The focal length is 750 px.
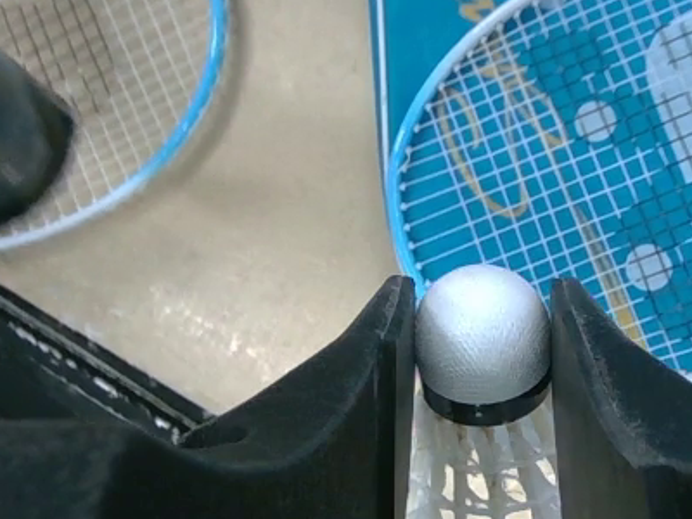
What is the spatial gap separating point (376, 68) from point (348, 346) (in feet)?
0.89

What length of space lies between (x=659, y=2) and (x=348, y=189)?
172mm

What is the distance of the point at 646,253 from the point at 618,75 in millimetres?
82

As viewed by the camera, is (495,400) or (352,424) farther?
(495,400)

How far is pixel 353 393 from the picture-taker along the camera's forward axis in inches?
3.56

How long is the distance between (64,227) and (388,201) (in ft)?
0.56

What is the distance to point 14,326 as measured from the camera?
42.3 centimetres

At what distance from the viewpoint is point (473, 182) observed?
13.27 inches

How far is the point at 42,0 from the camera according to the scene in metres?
0.43

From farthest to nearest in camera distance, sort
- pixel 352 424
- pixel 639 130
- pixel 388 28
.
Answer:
pixel 388 28
pixel 639 130
pixel 352 424

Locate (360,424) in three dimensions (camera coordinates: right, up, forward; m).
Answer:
(0.002, -0.017, 0.081)

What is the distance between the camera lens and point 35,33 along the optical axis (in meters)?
0.43

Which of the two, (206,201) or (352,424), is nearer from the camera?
(352,424)

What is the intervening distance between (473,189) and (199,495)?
0.30 metres

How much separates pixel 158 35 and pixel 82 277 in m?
0.13

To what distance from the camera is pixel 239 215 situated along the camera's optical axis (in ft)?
1.28

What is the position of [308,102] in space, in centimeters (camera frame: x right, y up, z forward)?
(-1.7, 7.8, 38.1)

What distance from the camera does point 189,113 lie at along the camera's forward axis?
0.38 metres

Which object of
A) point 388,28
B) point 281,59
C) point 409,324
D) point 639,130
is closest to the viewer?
point 409,324

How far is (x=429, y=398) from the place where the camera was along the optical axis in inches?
5.67

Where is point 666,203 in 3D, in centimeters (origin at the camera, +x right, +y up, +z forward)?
(14.2, 2.5, 31.4)

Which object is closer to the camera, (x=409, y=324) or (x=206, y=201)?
(x=409, y=324)

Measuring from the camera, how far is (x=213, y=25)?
384 mm
